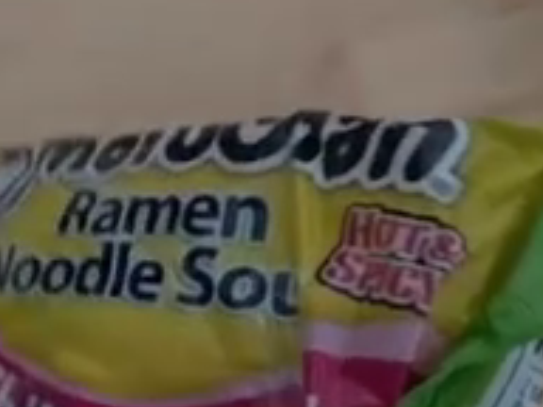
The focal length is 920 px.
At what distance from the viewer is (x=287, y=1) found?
0.39 meters

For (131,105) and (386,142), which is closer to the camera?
(386,142)

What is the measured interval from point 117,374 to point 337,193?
0.127 ft

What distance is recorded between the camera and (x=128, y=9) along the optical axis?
35.3 cm

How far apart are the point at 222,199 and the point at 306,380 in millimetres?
32

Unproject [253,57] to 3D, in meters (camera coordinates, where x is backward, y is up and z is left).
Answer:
(-0.380, 0.058, 0.008)

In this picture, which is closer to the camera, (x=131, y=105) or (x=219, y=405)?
(x=219, y=405)

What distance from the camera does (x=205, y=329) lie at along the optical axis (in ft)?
0.40

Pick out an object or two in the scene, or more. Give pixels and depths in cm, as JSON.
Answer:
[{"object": "yellow-green Chili Shrimp packet", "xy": [199, 366], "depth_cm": 11.9}]

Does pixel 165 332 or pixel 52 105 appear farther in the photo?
pixel 52 105

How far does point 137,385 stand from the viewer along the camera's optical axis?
0.400 ft

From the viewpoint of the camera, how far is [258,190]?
127 millimetres

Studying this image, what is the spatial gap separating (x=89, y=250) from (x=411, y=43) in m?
0.32

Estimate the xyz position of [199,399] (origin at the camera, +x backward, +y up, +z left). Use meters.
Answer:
(-0.117, -0.025, 0.009)

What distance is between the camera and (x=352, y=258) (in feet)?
0.38

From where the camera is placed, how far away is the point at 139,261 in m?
0.13

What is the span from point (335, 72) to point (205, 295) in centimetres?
28.9

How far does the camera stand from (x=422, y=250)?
0.12m
